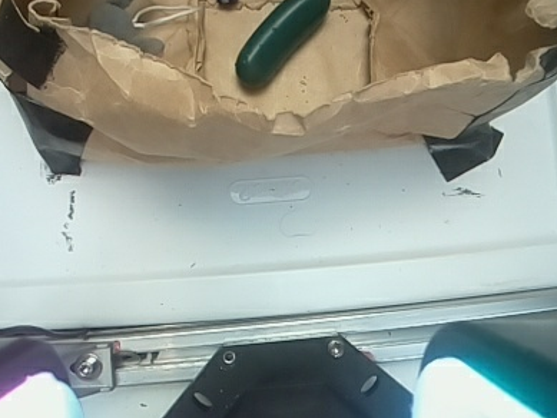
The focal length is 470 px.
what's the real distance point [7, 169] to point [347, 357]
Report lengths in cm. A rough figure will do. 23
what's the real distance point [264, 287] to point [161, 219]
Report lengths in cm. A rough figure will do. 7
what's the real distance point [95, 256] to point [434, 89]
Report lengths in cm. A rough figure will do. 21
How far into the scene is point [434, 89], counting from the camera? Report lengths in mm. 157
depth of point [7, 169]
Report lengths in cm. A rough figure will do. 27
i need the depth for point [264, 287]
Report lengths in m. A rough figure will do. 0.28
